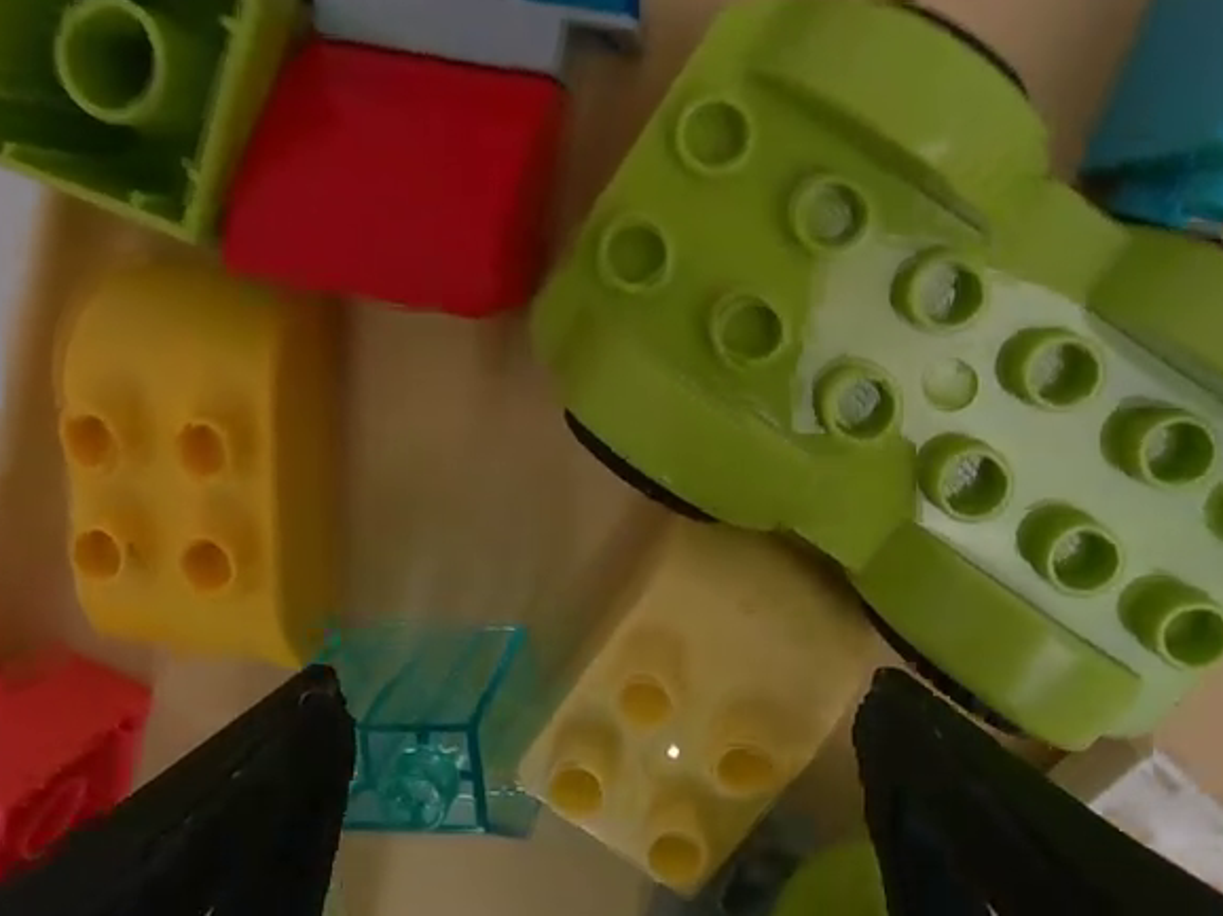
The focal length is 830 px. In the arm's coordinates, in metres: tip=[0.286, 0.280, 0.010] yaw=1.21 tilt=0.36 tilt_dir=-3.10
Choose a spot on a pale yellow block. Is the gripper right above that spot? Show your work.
Pale yellow block: at (663, 713)
Spot straight below the gripper: (619, 651)
Offset right in the image: about 0.006 m
Offset up in the image: about -0.008 m
Image right, in the arm's axes = (cos(yaw), sin(yaw)) = (cos(1.21), sin(1.21)) = (0.353, 0.936)
Image up, in the arm's axes = (-sin(yaw), cos(yaw)) = (-0.936, 0.353)
Move = offset right * image right + offset up * image up = 0.006 * (0.353, 0.936) + (-0.008) * (-0.936, 0.353) = (0.010, 0.003) m
New position = tip + move = (0.286, 0.280) + (0.010, 0.003) = (0.296, 0.283) m
Length of the move = sqrt(0.010^2 + 0.003^2) = 0.010 m
Lined up (within 0.02 m)? 0.010 < 0.02, so yes
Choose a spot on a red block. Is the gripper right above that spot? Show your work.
Red block: at (396, 176)
Spot straight below the gripper: (619, 651)
Offset right in the image: about -0.023 m
Offset up in the image: about 0.062 m
Image right, in the arm's axes = (cos(yaw), sin(yaw)) = (cos(1.21), sin(1.21)) = (0.353, 0.936)
Image up, in the arm's axes = (-sin(yaw), cos(yaw)) = (-0.936, 0.353)
Move = offset right * image right + offset up * image up = -0.023 * (0.353, 0.936) + 0.062 * (-0.936, 0.353) = (-0.066, 0.000) m
New position = tip + move = (0.286, 0.280) + (-0.066, 0.000) = (0.220, 0.280) m
Length of the move = sqrt((-0.066)^2 + 0.000^2) = 0.066 m
Lined up (within 0.02 m)? 0.066 >= 0.02, so no
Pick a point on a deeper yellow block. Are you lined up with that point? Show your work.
Deeper yellow block: at (189, 462)
Spot straight below the gripper: (619, 651)
Offset right in the image: about -0.059 m
Offset up in the image: about 0.026 m
Image right, in the arm's axes = (cos(yaw), sin(yaw)) = (cos(1.21), sin(1.21)) = (0.353, 0.936)
Image up, in the arm's axes = (-sin(yaw), cos(yaw)) = (-0.936, 0.353)
Move = offset right * image right + offset up * image up = -0.059 * (0.353, 0.936) + 0.026 * (-0.936, 0.353) = (-0.045, -0.046) m
New position = tip + move = (0.286, 0.280) + (-0.045, -0.046) = (0.241, 0.234) m
Length of the move = sqrt((-0.045)^2 + (-0.046)^2) = 0.064 m
Lined up (within 0.02 m)? 0.064 >= 0.02, so no
